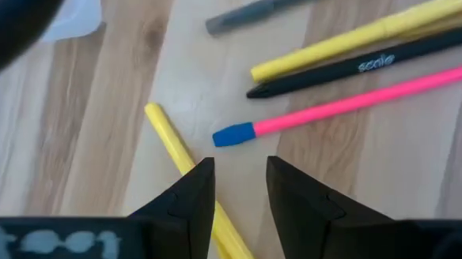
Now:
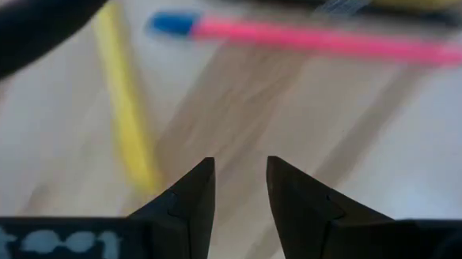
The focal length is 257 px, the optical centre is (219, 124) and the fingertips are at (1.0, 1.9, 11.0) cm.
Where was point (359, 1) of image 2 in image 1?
[389, 55]
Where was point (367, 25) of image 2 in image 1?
[407, 70]
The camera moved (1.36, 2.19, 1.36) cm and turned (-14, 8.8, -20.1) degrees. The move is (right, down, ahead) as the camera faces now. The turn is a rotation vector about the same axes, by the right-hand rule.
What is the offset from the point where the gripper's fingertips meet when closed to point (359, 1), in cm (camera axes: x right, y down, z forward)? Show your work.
In image 1: (389, 55)
Lens distortion: small
With the camera's turn undone = (389, 55) rotated by (14, -8.8, 20.1) degrees = (370, 50)
Disparity in y = 50 - 1 = 49 px
Pixels from centre = 50 - 124 = -74 px
Depth = (focal length * move down - pixels from centre * move ahead) / disparity = (257 * 2.19 - (-74) * 1.36) / 49 = (562.83 - (-100.64)) / 49 = 663.47 / 49 = 13.5 cm
Right of the camera = (x - centre x) * depth / focal length = (359 - 219) * 13.5 / 257 = 7.4 cm
Down from the camera = (y - centre y) * depth / focal length = (1 - 124) * 13.5 / 257 = -6.5 cm
Offset = (right, down, depth) - fingertips = (7.4, -6.5, 13.5) - (1.0, 1.9, 11.0) = (6.4, -8.4, 2.5) cm
Between the fingers? no
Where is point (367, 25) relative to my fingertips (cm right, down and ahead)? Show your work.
In image 1: (407, 70)
Lens distortion: small
With the camera's turn undone = (407, 70) rotated by (14, -8.8, 20.1) degrees = (377, 71)
Disparity in y = 71 - 25 = 46 px
Pixels from centre = 71 - 124 = -53 px
Depth = (focal length * move down - pixels from centre * move ahead) / disparity = (257 * 2.19 - (-53) * 1.36) / 46 = (562.83 - (-72.08)) / 46 = 634.91 / 46 = 13.8 cm
Right of the camera: about 8.1 cm
Down from the camera: about -5.4 cm
Offset = (right, down, depth) - fingertips = (8.1, -5.4, 13.8) - (1.0, 1.9, 11.0) = (7.1, -7.3, 2.8) cm
Between the fingers? no
